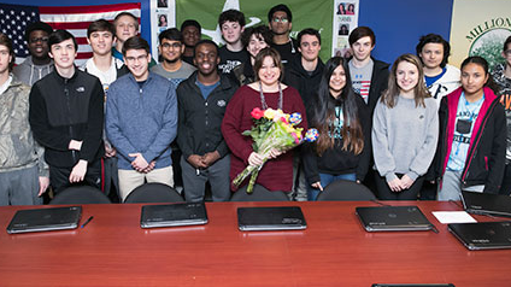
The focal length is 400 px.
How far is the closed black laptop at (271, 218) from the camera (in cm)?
204.3
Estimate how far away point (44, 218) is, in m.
2.03
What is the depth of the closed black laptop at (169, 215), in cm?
208.6
